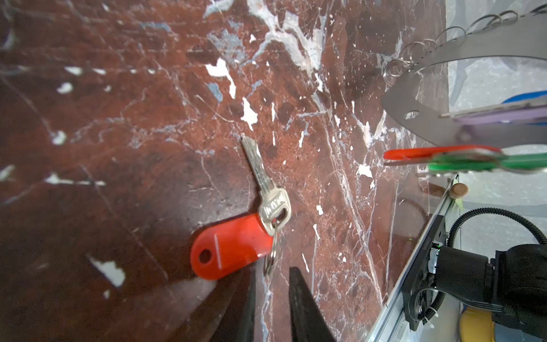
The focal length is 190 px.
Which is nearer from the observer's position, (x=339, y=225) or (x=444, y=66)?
(x=339, y=225)

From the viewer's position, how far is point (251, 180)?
104mm

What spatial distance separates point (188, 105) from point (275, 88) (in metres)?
0.053

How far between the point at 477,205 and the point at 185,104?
0.697 meters

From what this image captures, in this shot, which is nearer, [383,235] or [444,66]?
[383,235]

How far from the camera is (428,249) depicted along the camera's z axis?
286mm

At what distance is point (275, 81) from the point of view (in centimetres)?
11.3

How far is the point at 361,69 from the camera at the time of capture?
0.577 feet

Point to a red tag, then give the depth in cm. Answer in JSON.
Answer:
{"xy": [231, 248], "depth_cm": 9.2}

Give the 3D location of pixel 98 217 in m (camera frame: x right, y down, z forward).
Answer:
(-0.059, 0.015, 0.066)

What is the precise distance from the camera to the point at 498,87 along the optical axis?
1.332 ft

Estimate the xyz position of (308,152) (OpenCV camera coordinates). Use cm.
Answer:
(2.5, -1.2, 13.2)

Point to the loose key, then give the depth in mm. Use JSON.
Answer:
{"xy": [261, 174], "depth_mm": 107}

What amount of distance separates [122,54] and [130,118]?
21 mm

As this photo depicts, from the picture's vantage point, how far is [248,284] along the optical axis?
8.1cm

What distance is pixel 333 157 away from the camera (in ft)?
0.495

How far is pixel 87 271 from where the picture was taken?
0.064m

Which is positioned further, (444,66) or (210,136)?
(444,66)

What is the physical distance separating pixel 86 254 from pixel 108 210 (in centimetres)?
1.4
